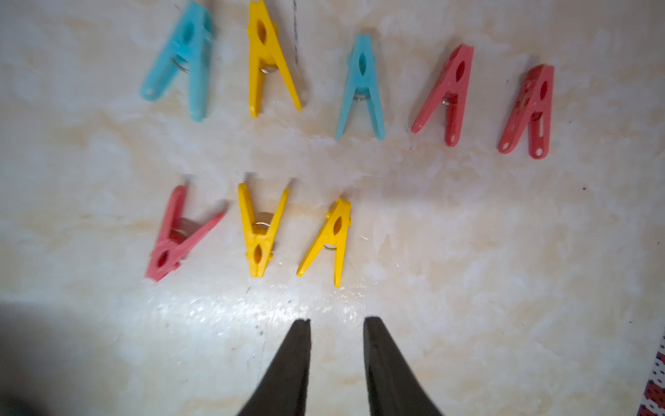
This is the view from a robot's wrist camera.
Which horizontal direction in the camera image points from the yellow clothespin @ (266, 57) toward the red clothespin @ (451, 87): left or right? Answer: Right
Is the yellow clothespin @ (266, 57) the wrong answer to 'which is more to the right in this image, the yellow clothespin @ (266, 57) or the red clothespin @ (451, 87)?' Answer: Yes
To measure how far the blue clothespin @ (185, 52) is from the gripper, holding the tape's zero end at the gripper, which way would the tape run as seen from the camera, left or right? Answer: Left
